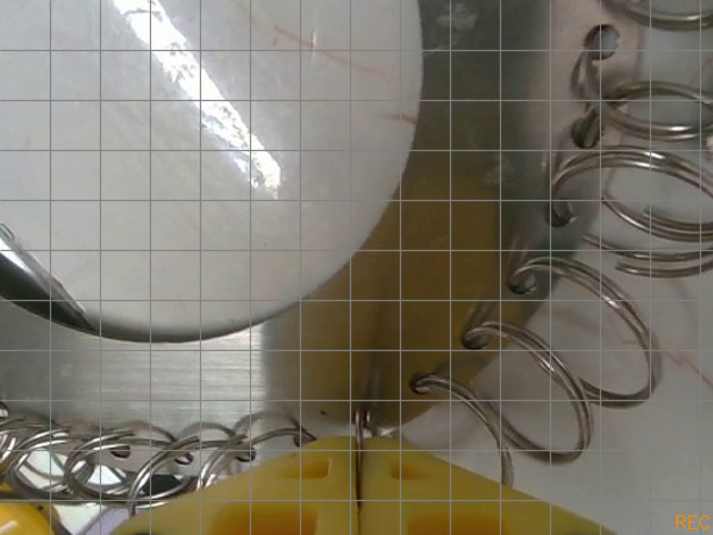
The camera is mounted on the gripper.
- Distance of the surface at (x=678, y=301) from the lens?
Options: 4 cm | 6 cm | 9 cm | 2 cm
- 9 cm
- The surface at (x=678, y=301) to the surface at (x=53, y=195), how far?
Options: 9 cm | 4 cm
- 9 cm
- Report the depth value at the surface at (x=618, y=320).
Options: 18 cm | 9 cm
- 9 cm
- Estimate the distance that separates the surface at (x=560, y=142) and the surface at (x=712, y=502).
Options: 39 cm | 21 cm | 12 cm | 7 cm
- 7 cm
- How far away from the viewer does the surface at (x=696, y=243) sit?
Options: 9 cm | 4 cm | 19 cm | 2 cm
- 9 cm
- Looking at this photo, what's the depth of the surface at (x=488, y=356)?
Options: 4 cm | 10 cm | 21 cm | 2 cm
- 10 cm
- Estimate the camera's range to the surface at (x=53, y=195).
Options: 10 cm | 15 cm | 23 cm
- 10 cm
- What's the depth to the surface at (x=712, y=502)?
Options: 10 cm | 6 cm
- 10 cm
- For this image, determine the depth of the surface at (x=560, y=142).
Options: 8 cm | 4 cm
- 8 cm
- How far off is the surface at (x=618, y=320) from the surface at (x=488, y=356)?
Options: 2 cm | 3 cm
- 2 cm
